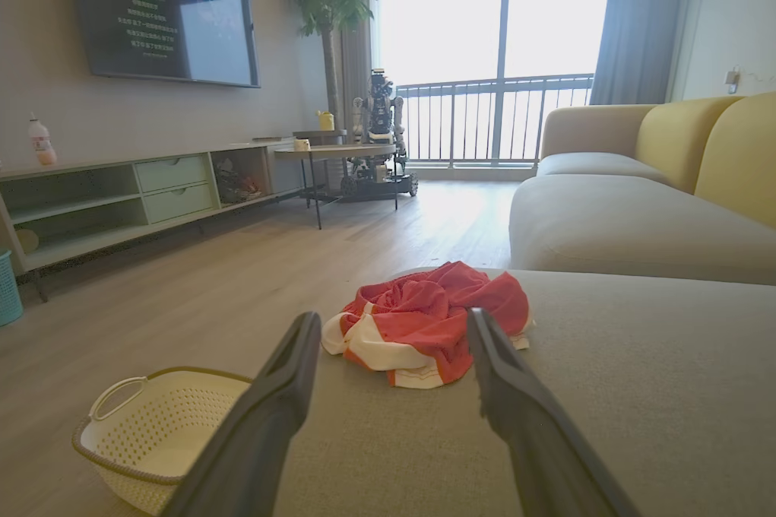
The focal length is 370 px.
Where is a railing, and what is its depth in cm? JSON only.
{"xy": [470, 120], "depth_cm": 399.5}
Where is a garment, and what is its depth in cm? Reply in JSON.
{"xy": [396, 331], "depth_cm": 37.8}
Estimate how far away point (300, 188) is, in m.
2.998
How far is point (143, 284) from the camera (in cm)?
161.2
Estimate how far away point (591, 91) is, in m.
3.315
